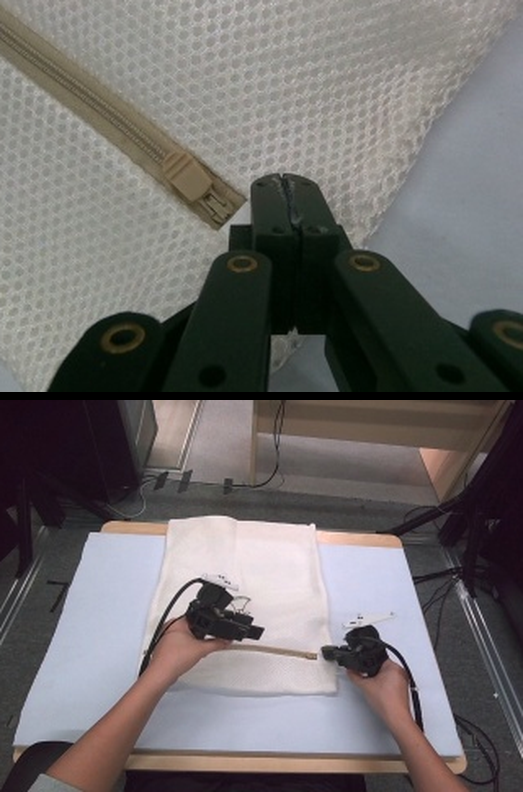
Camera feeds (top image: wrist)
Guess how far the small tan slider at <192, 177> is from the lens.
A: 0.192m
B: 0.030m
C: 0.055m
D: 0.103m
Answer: D: 0.103m
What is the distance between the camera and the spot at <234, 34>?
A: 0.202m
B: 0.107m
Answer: B: 0.107m
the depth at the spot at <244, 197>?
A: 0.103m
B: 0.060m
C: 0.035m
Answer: A: 0.103m
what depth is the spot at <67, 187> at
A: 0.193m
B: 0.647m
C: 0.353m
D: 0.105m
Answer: D: 0.105m
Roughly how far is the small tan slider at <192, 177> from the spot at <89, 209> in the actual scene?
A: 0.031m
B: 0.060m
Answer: A: 0.031m
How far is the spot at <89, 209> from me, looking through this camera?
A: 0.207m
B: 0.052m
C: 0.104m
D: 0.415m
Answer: C: 0.104m
